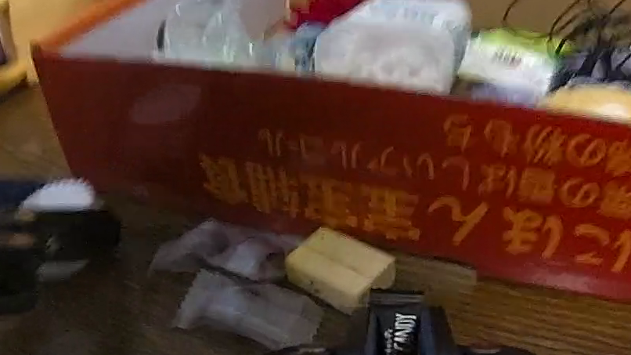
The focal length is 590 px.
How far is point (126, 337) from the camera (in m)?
0.178
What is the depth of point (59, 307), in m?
0.188
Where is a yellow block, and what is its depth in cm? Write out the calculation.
Position in the image: (340, 268)
Edge pixels: (325, 302), (353, 238)
Span in pixels = sqrt((353 - 325)**2 + (302 - 238)**2) = 70 px
Real span ~ 2.4 cm
Distance from the camera = focal length * real span / span in pixels = 590 * 2.4 / 70 = 20.2 cm
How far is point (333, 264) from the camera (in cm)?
19.1
